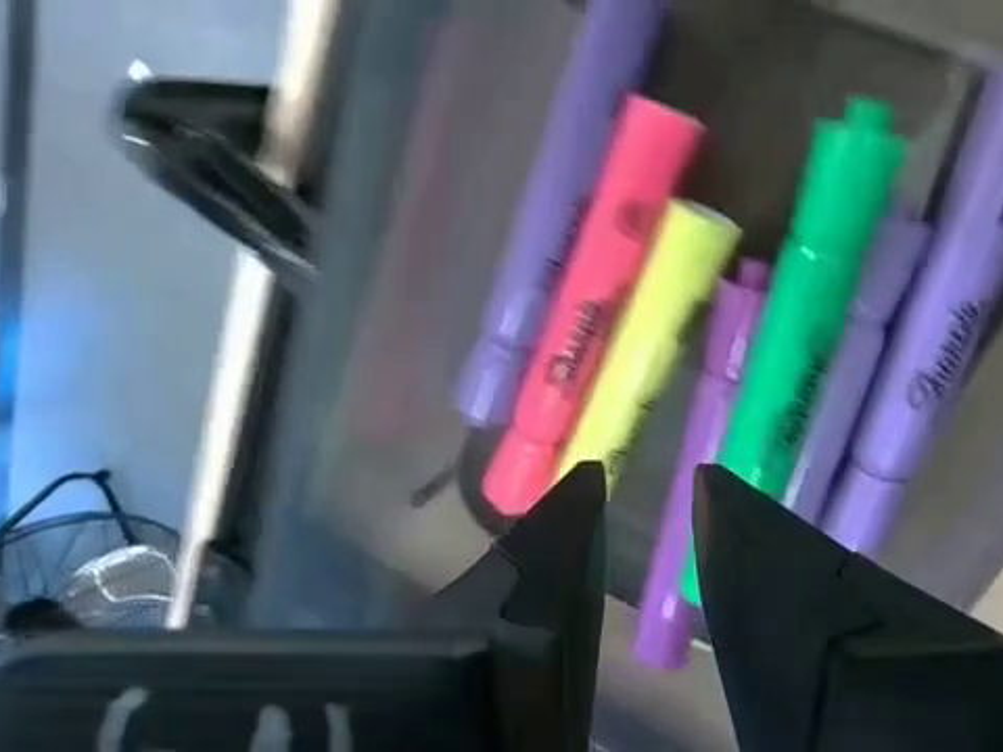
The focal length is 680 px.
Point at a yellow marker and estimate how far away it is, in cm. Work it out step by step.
Location: (698, 232)
Edges: (615, 334), (673, 363)
Apparent size = sqrt((673 - 615)**2 + (363 - 334)**2) = 65 px
Actual size ~ 1.6 cm
Distance = focal length * actual size / apparent size = 680 * 1.6 / 65 = 16.7 cm
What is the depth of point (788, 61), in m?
0.156
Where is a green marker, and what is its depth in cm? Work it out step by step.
Location: (855, 157)
Edges: (773, 283), (847, 307)
Apparent size = sqrt((847 - 773)**2 + (307 - 283)**2) = 78 px
Actual size ~ 1.6 cm
Distance = focal length * actual size / apparent size = 680 * 1.6 / 78 = 13.9 cm
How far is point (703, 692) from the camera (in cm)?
20.9
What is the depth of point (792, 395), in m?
0.150
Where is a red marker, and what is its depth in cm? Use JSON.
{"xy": [657, 138], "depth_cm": 15.2}
